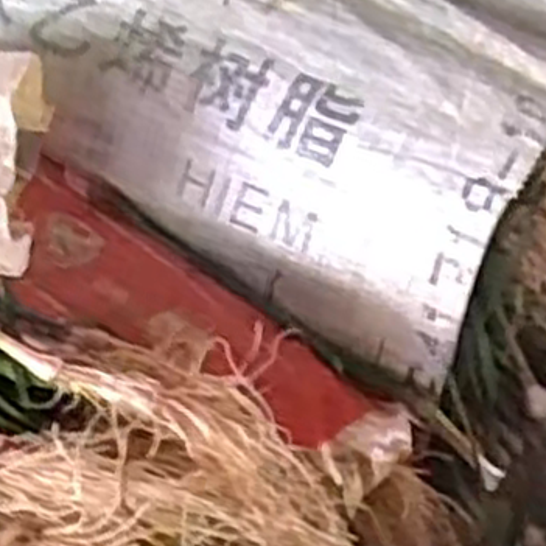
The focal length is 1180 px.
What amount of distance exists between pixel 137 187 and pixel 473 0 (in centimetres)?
26.4

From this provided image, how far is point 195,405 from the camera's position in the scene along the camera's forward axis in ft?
1.731

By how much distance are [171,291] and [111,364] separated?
11.0 centimetres

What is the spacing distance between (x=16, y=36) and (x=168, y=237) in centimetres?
16.4

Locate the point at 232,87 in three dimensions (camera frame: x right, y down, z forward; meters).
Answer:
(-0.023, -0.106, 0.672)

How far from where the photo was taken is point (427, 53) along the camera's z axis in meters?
0.674

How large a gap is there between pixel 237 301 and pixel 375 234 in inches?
3.40

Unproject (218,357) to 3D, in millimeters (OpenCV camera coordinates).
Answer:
(-26, 39, 557)

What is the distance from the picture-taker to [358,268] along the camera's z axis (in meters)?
0.649

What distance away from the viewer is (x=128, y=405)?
20.37 inches

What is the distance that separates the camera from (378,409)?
64.3 cm

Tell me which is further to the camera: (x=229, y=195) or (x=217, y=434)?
(x=229, y=195)

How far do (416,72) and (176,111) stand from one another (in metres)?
0.141

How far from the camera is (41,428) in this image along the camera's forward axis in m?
0.524

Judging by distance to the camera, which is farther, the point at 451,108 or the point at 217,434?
the point at 451,108

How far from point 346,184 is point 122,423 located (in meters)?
0.199

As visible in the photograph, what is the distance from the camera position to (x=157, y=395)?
51.9cm

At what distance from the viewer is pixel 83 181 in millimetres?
704

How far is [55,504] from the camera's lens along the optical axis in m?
0.492

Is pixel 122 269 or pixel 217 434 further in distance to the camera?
pixel 122 269

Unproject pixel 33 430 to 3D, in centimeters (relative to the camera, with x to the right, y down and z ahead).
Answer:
(-10.6, 6.9, 52.4)
